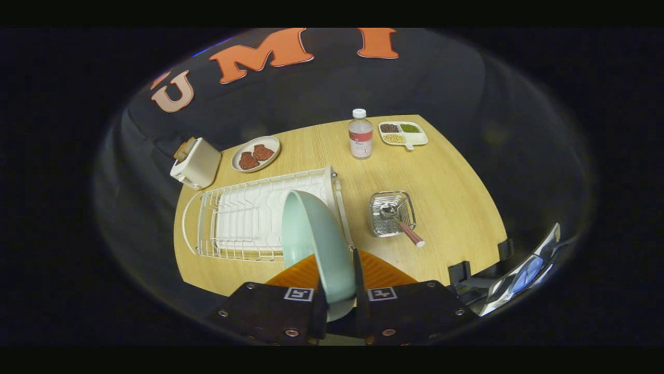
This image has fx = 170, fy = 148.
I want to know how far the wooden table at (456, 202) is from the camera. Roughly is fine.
The distance between the lens and the wooden table at (456, 202) is 0.40 metres.
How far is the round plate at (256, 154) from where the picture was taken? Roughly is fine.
Seen from the camera, the round plate at (256, 154) lies at a depth of 0.54 metres.
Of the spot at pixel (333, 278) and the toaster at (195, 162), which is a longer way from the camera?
Checking the spot at pixel (333, 278) against the toaster at (195, 162), the farther from the camera turns out to be the toaster at (195, 162).
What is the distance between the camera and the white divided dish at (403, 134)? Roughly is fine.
The z-distance from the camera to the white divided dish at (403, 134) is 0.52 metres.
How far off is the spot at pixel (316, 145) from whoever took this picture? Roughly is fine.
The depth at the spot at pixel (316, 145) is 0.55 metres.
